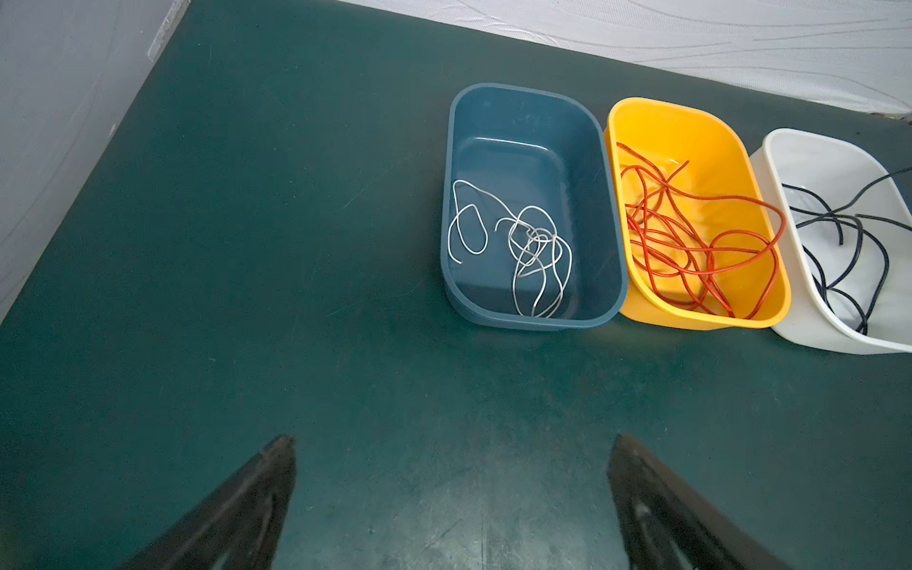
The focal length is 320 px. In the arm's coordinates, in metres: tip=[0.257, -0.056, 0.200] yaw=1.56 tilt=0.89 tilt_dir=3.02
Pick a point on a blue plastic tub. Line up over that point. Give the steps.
Blue plastic tub: at (524, 141)
Where the gripper would land: (416, 436)
Offset right in the image ≈ 0.120 m
Offset up in the image ≈ 0.303 m
Image right, in the arm's axes = (cos(yaw), sin(yaw)) = (cos(1.56), sin(1.56)) = (0.011, 1.000)
Image up, in the arm's axes = (-sin(yaw), cos(yaw)) = (-1.000, 0.011)
Move = offset right × image right + offset up × image up = 0.120 × (0.011, 1.000) + 0.303 × (-1.000, 0.011) = (-0.302, 0.123) m
Goal = tip + move = (0.257, -0.056) + (-0.302, 0.123) = (-0.045, 0.067) m
Distance to move = √((-0.302)² + 0.123²) = 0.326 m
Lined up to begin with (within 0.02 m)? 0.326 ≥ 0.02, so no
